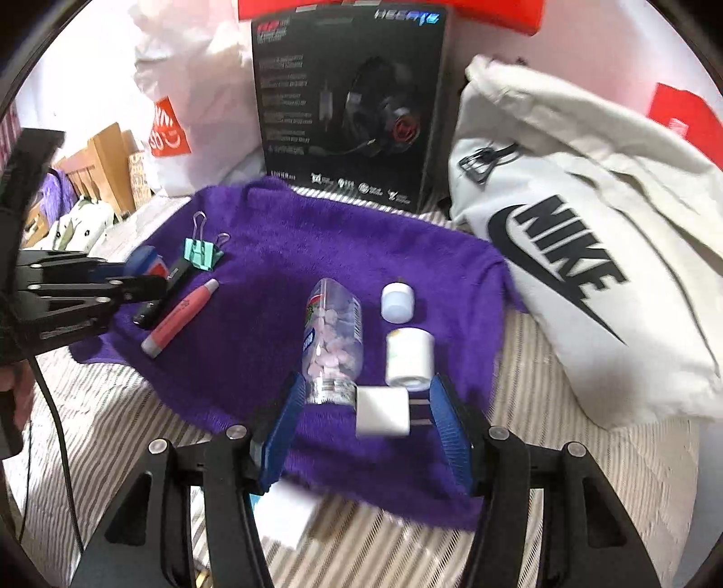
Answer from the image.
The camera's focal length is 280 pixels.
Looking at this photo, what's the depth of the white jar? 0.161 m.
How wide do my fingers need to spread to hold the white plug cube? 0.029 m.
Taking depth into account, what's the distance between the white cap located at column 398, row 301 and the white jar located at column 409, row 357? 0.046 m.
